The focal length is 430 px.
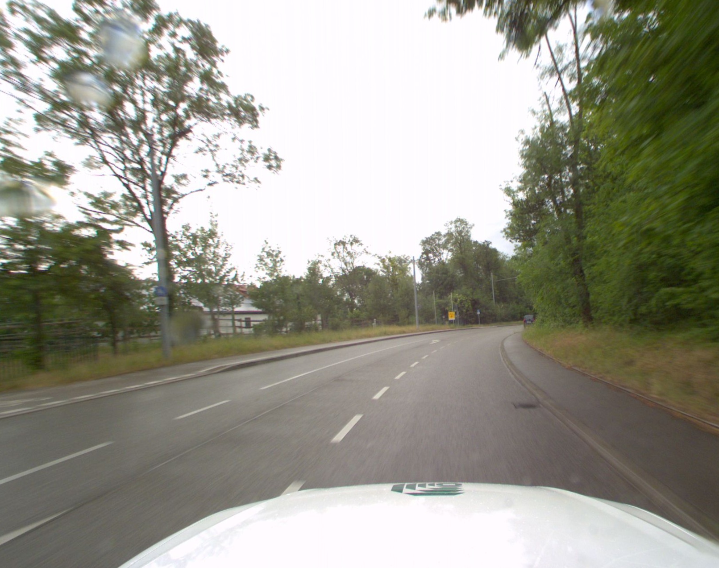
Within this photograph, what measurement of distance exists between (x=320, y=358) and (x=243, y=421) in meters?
10.6

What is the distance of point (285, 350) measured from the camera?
2187cm

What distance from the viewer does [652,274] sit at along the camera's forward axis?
9.34 meters

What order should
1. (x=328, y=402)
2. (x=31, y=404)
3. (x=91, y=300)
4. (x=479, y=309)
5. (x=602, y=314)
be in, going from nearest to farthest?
1. (x=328, y=402)
2. (x=31, y=404)
3. (x=602, y=314)
4. (x=91, y=300)
5. (x=479, y=309)

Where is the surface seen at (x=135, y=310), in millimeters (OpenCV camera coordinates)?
(-9610, 1233, 20638)

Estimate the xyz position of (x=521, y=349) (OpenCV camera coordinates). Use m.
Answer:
(6.77, 2.68, 16.95)

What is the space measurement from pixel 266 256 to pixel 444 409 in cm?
3119

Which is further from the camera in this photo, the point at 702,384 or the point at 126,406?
the point at 126,406

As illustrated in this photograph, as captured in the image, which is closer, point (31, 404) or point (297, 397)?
point (297, 397)

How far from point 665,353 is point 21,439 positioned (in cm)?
1023

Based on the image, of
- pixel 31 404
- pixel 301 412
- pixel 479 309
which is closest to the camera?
pixel 301 412

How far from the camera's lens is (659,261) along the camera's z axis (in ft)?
30.7

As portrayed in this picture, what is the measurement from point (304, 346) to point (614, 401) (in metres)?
19.8

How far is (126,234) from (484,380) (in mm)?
12877

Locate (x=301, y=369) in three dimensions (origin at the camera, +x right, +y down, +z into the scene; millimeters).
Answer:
(-1749, 2726, 14108)

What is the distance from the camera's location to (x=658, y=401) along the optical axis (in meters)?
5.67

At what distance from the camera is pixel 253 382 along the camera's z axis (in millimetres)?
11030

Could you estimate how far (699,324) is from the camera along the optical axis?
8.93 meters

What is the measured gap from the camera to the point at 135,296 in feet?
68.0

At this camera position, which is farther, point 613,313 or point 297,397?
point 613,313

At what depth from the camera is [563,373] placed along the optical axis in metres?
9.61

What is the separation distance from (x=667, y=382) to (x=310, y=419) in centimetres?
548

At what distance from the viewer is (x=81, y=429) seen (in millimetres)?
6772
